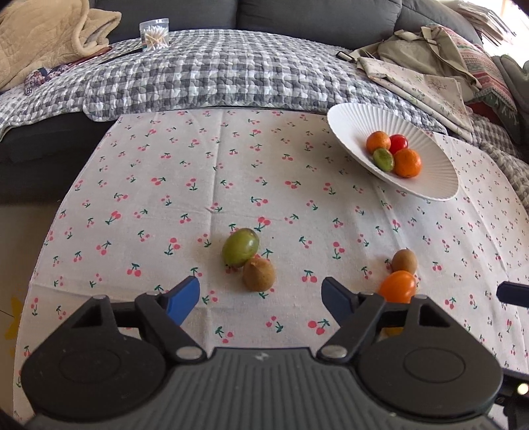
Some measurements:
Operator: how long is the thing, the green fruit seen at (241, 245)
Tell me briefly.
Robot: I make the green fruit seen at (241, 245) about 3.5cm.
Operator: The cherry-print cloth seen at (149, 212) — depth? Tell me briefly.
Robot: The camera is 23.3cm from the cherry-print cloth seen at (149, 212).
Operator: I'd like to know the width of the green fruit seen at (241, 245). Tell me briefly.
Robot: Best guess: 2.5cm.
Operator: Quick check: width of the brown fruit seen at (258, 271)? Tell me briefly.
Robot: That'd be about 2.5cm.
